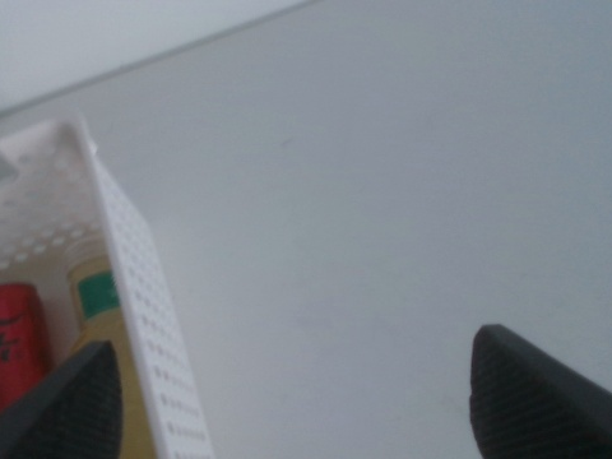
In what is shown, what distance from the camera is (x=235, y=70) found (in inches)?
19.08

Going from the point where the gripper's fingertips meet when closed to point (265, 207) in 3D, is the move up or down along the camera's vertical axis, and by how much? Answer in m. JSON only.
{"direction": "up", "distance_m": 0.048}

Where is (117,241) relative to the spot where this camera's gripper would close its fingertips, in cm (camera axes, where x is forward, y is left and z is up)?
(17.1, 9.5, 2.5)

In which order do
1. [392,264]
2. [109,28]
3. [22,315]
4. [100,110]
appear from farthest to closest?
[100,110]
[109,28]
[392,264]
[22,315]

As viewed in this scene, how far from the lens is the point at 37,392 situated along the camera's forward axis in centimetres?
9.3

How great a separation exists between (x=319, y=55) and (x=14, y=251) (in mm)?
282

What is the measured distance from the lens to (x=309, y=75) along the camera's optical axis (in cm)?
47.4

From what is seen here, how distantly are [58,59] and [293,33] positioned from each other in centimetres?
19.5

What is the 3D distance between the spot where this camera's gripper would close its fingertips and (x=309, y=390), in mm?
281

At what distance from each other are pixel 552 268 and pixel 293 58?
0.847 ft

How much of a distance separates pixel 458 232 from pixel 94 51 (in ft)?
1.060

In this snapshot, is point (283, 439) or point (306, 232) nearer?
point (283, 439)

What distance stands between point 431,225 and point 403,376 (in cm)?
10.9

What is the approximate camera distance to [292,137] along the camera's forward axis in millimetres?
458

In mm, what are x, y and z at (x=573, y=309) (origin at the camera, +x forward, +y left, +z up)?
(388, -175, -52)

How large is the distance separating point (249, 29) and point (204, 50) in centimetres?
4.2

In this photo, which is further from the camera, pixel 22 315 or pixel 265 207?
pixel 265 207

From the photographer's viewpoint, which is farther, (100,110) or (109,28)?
(100,110)

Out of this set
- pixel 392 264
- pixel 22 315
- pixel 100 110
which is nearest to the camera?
pixel 22 315

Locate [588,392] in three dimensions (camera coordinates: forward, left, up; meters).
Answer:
(0.091, -0.043, -0.025)

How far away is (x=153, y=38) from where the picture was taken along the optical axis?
0.478 meters

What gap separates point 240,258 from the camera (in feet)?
1.406

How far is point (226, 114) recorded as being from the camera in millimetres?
472

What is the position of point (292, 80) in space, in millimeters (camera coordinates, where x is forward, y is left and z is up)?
(474, 11, 122)

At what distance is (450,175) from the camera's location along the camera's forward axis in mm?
430

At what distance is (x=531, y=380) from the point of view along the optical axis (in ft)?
0.315

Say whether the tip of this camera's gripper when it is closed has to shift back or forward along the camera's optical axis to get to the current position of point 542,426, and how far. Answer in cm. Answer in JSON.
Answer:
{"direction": "back", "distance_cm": 2.6}
